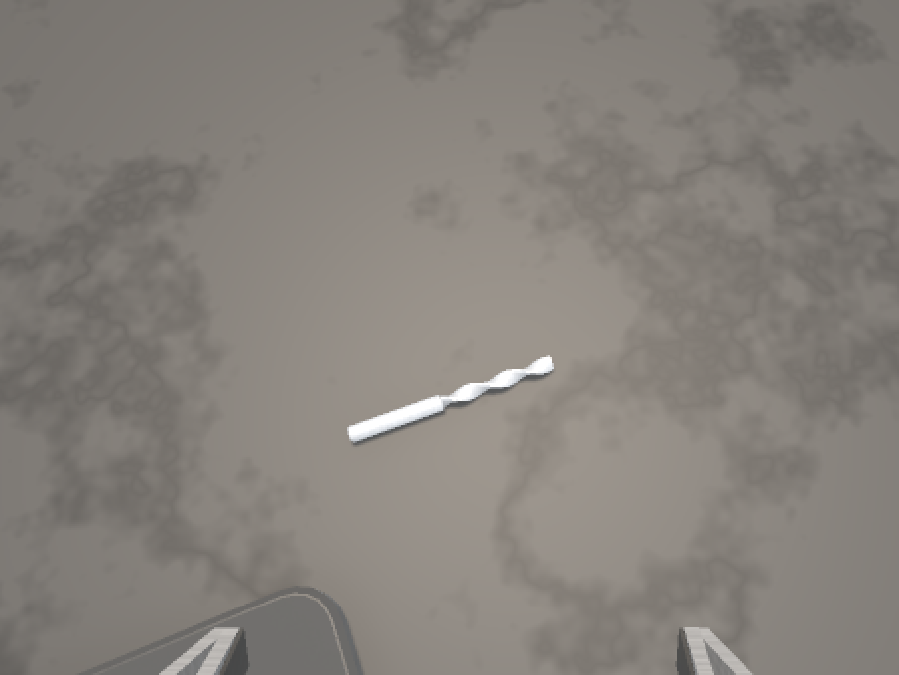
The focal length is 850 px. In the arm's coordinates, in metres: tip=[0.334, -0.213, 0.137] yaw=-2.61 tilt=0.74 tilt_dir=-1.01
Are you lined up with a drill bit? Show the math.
Drill bit: pixel (443, 402)
Spot straight below the gripper: (483, 651)
Gap right in the picture ≈ -0.011 m
Gap up in the picture ≈ 0.055 m
Picture right, in the arm's axes = (cos(yaw), sin(yaw)) = (cos(-2.61), sin(-2.61)) = (-0.862, -0.507)
Picture up, in the arm's axes = (-sin(yaw), cos(yaw)) = (0.507, -0.862)
Move = gap right · picture right + gap up · picture up = -0.011 · (-0.862, -0.507) + 0.055 · (0.507, -0.862) = (0.037, -0.042) m
New position = tip + move = (0.334, -0.213) + (0.037, -0.042) = (0.371, -0.255) m
Distance to move = √(0.037² + (-0.042)²) = 0.056 m
Lined up (within 0.02 m)? 0.056 ≥ 0.02, so no
